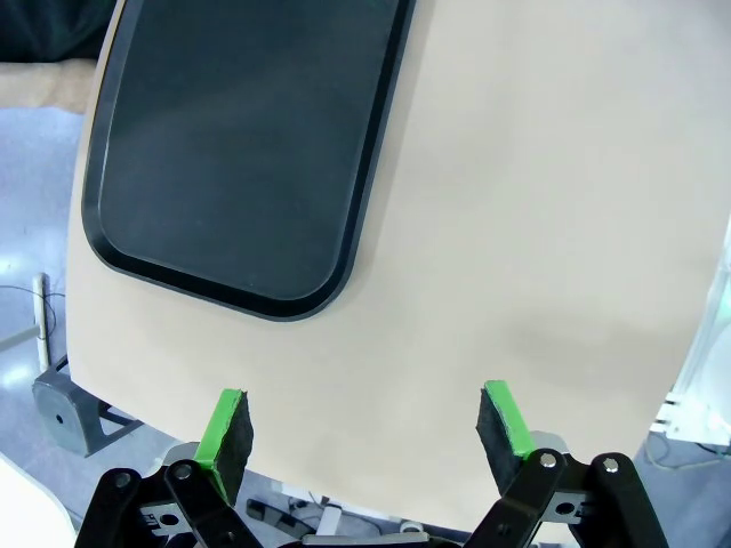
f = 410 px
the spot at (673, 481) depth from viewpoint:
1192 mm
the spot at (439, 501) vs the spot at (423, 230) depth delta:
49 mm
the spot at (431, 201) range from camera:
292 mm
